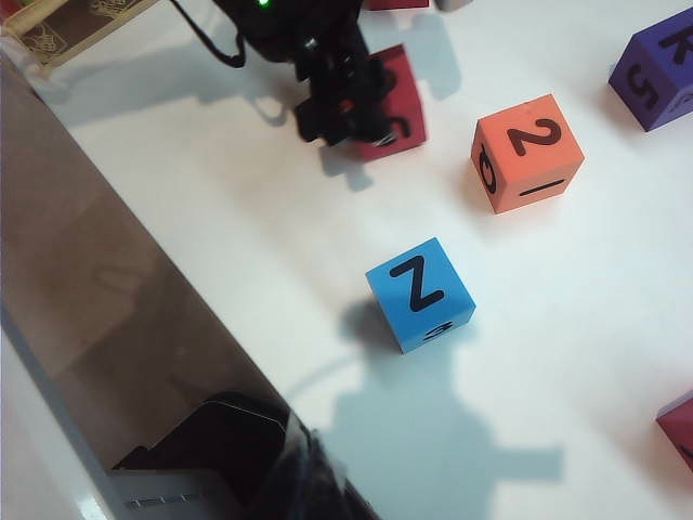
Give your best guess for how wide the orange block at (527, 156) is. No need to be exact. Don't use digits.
Six centimetres.

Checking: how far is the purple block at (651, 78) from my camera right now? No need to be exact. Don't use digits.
Thirty-three centimetres.

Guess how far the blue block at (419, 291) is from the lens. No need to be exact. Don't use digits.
Thirty centimetres.

